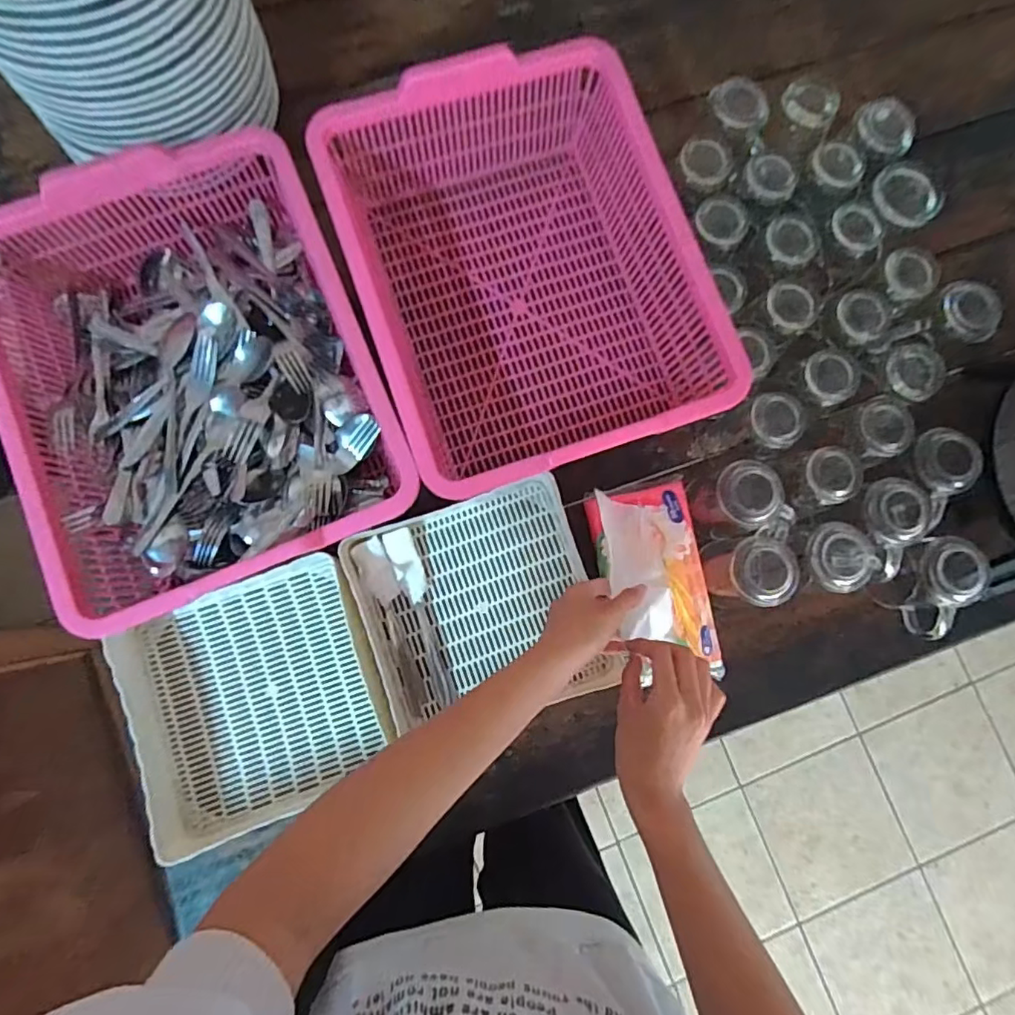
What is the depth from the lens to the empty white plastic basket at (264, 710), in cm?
51.5
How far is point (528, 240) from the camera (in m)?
0.50
